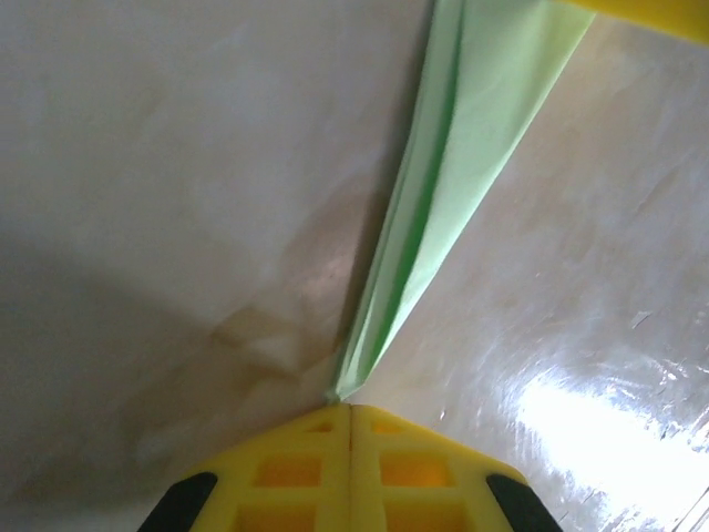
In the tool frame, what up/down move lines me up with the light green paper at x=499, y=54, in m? You'd move 0.073 m up.
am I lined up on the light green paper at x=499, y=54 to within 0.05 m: No.
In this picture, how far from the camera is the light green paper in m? That's 0.083 m.
